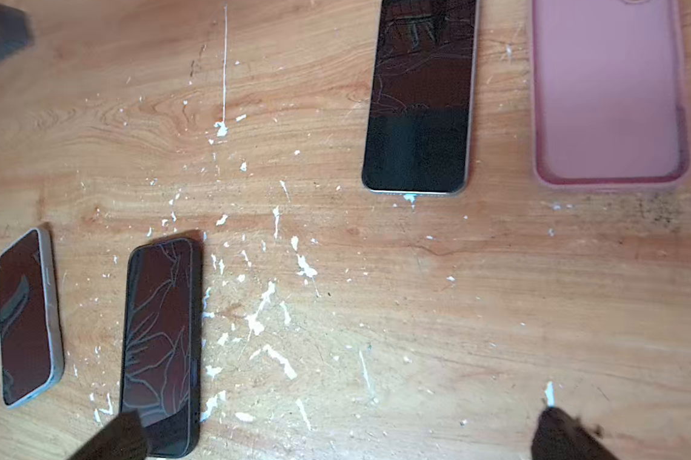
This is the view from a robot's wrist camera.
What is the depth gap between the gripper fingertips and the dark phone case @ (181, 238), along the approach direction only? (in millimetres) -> 222 mm
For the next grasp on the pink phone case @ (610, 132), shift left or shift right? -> Right
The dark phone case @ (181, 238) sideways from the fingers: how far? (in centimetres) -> Left by 12.5 cm
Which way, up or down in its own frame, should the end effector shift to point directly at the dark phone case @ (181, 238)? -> Down
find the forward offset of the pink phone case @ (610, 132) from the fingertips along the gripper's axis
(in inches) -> 6.1 in
